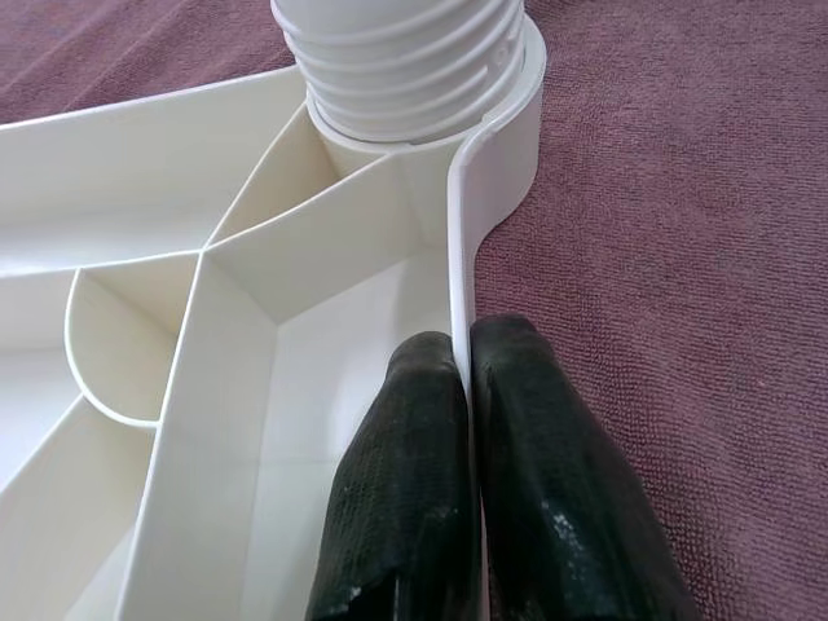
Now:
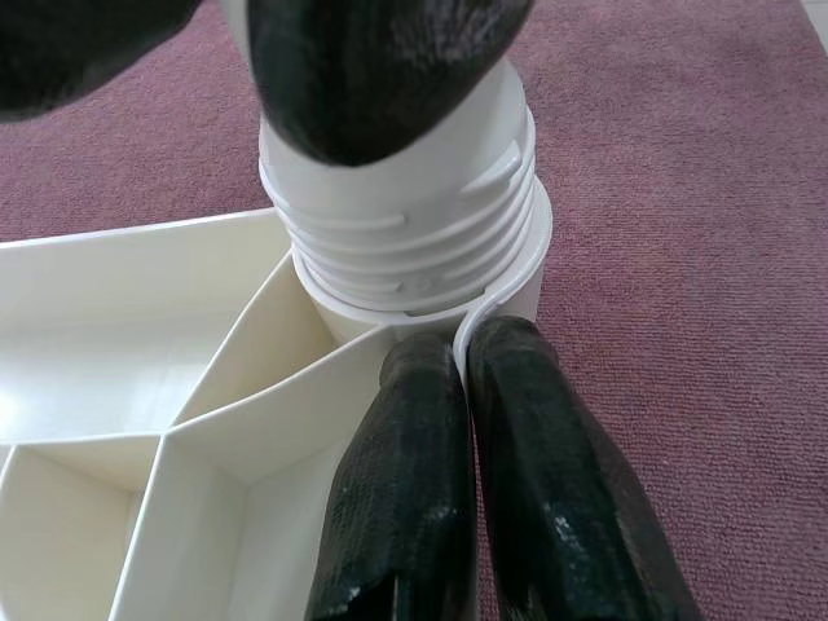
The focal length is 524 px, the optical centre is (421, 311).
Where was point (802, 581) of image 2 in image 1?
out of view
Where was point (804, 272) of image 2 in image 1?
out of view
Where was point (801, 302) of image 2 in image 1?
out of view
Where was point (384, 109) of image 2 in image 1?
moved
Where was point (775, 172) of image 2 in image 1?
out of view
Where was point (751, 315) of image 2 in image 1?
out of view
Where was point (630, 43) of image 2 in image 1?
out of view
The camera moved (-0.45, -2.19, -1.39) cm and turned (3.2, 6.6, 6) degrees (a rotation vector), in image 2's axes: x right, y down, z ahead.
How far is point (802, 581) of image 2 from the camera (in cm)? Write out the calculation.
Same point in image 1: out of view, so can't triangulate
Depth by eye ≈ 12.4 cm
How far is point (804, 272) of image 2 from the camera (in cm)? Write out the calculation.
Same point in image 1: out of view, so can't triangulate
Depth by eye ≈ 16.7 cm
